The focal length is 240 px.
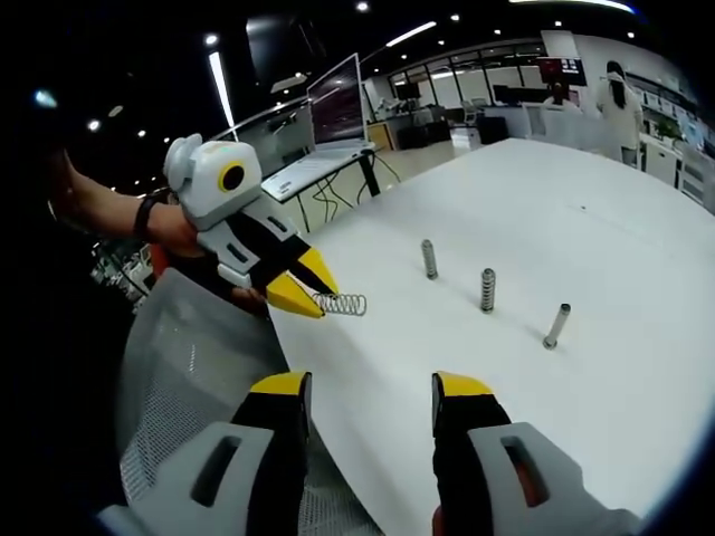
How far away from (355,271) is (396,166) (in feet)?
11.977

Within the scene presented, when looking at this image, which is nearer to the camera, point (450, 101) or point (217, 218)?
point (217, 218)

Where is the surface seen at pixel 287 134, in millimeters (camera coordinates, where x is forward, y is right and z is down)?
(4906, -1955, -3424)

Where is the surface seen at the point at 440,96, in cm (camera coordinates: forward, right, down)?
(424.5, 174.3, -416.0)

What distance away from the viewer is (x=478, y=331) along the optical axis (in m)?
0.233

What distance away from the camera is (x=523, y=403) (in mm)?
155

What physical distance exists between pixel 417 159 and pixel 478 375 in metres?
4.110

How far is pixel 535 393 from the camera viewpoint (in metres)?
0.156

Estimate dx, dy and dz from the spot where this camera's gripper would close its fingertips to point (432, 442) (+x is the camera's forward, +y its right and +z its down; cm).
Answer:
(3.5, 5.3, 8.6)

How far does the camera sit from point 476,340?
0.226 meters

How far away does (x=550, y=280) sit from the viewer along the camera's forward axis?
0.241m

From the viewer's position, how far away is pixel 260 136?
187.81 inches

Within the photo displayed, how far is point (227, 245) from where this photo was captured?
17.6 centimetres

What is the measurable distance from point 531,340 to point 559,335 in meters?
0.036

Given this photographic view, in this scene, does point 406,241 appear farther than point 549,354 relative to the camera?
Yes

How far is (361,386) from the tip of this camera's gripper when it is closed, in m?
0.119

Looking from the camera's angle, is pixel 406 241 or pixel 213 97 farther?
pixel 213 97

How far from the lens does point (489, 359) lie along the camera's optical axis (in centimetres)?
20.4

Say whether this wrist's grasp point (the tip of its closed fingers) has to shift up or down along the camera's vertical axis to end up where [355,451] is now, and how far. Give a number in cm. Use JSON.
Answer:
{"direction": "down", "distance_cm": 10.4}

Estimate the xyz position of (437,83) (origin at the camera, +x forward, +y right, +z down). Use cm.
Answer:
(406.6, 166.3, -447.5)

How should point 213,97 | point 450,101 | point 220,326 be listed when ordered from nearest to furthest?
1. point 220,326
2. point 213,97
3. point 450,101

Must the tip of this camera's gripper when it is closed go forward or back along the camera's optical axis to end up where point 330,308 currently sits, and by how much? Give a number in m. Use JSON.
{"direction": "forward", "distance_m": 0.059}

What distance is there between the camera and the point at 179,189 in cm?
14.4

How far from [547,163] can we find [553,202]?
314 millimetres

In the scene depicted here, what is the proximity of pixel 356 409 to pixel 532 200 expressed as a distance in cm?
49.7

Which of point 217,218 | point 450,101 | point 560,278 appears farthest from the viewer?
point 450,101

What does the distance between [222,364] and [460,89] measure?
625.7 cm
